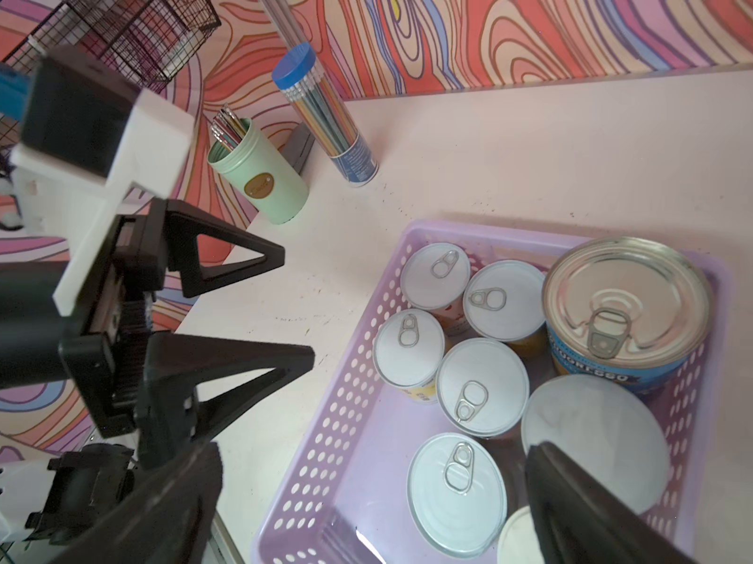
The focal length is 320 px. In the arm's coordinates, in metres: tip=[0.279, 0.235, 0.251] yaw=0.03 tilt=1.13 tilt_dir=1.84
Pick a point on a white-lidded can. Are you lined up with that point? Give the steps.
White-lidded can: at (454, 482)
Going straight down, the gripper lands at: (488, 496)
Offset right in the image ≈ -0.024 m
Offset up in the image ≈ 0.008 m
Image right, in the arm's axes = (cos(yaw), sin(yaw)) = (cos(0.03), sin(0.03)) = (1.000, 0.030)
Image up, in the arm's axes = (-sin(yaw), cos(yaw)) = (-0.030, 1.000)
Move = offset right · image right + offset up · image up = -0.024 · (1.000, 0.030) + 0.008 · (-0.030, 1.000) = (-0.024, 0.007) m
Target = tip + move = (0.279, 0.235) + (-0.024, 0.007) = (0.255, 0.242) m
Length of the move = √((-0.024)² + 0.007²) = 0.025 m
Lined up (within 0.02 m)? 0.025 ≥ 0.02, so no
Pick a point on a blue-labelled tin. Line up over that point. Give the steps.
Blue-labelled tin: at (627, 298)
Going straight down, the gripper lands at: (488, 496)
Offset right in the image ≈ 0.114 m
Offset up in the image ≈ 0.097 m
Image right, in the arm's axes = (cos(yaw), sin(yaw)) = (cos(0.03), sin(0.03)) = (1.000, 0.030)
Image up, in the arm's axes = (-sin(yaw), cos(yaw)) = (-0.030, 1.000)
Move = offset right · image right + offset up · image up = 0.114 · (1.000, 0.030) + 0.097 · (-0.030, 1.000) = (0.111, 0.100) m
Target = tip + move = (0.279, 0.235) + (0.111, 0.100) = (0.390, 0.335) m
Length of the move = √(0.111² + 0.100²) = 0.149 m
Lined up to begin with (within 0.02 m)? 0.149 ≥ 0.02, so no
